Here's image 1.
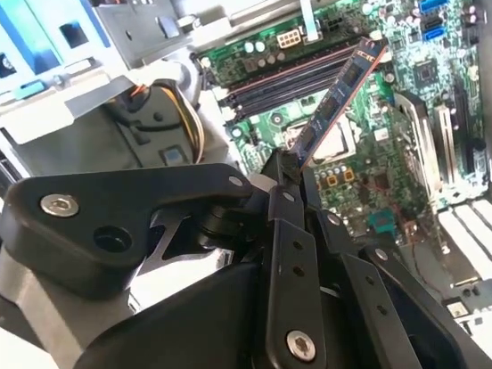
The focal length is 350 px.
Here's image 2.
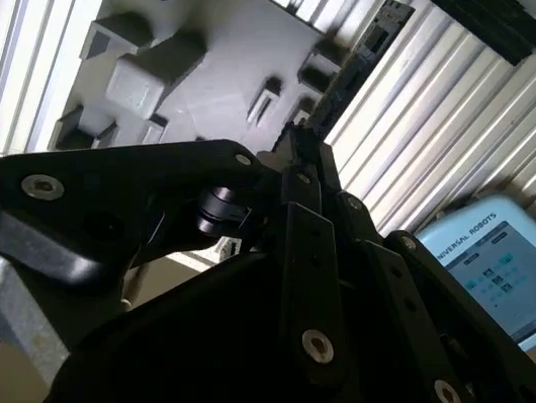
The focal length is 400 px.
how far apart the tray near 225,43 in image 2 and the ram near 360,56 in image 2 21.9 centimetres
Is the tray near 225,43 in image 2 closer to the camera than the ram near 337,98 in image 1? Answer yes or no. No
